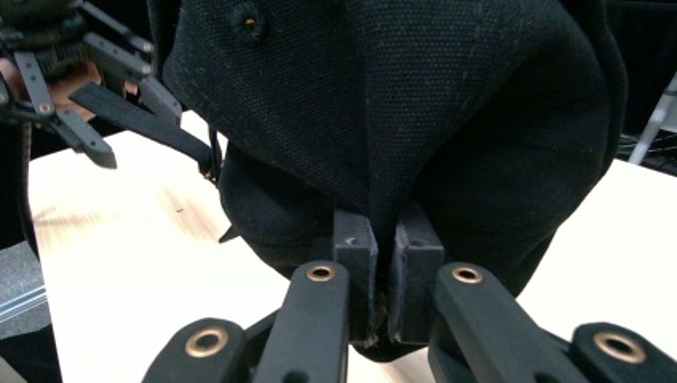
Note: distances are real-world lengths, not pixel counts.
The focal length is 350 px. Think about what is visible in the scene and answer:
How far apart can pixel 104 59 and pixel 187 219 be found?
0.19m

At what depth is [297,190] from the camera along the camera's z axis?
105 mm

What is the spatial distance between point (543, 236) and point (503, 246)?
0.01 metres

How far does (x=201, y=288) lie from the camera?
1.041 ft

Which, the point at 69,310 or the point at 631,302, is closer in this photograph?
the point at 631,302

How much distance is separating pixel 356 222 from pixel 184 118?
0.64 meters

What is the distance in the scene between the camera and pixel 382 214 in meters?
0.09

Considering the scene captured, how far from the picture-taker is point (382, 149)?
79 millimetres

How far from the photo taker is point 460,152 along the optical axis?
0.317 feet

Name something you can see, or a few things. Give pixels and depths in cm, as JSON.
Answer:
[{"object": "cap", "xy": [399, 102], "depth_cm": 7.2}]

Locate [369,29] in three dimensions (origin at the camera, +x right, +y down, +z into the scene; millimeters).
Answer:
(6, -31, 67)

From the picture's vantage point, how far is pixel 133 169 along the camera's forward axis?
502 mm

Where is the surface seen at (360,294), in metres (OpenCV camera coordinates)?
(0.005, 0.024, 0.081)

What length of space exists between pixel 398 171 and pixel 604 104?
59 millimetres

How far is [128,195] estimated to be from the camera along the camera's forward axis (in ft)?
1.48

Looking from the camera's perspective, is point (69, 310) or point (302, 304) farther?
point (69, 310)

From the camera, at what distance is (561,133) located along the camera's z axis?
91 mm

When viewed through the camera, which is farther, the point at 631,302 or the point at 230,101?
the point at 631,302
